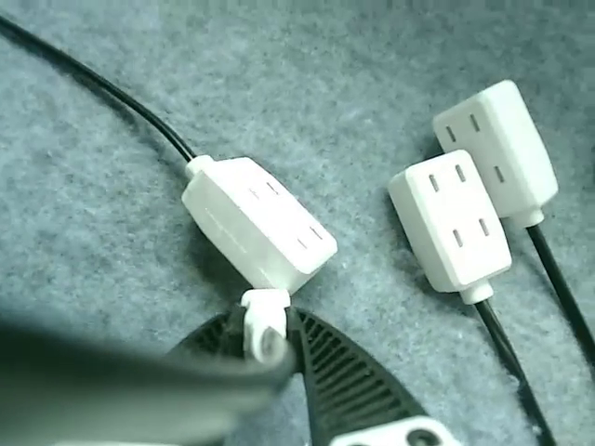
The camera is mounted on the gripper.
What's the white connector at 451,223's width in cm?
About 3.2 centimeters
Along its longest axis, how long is the white connector at 451,223 in cm?
About 5.5 centimeters
Distance of the white connector at 451,223 from the lens in cm?
About 14.7 centimeters
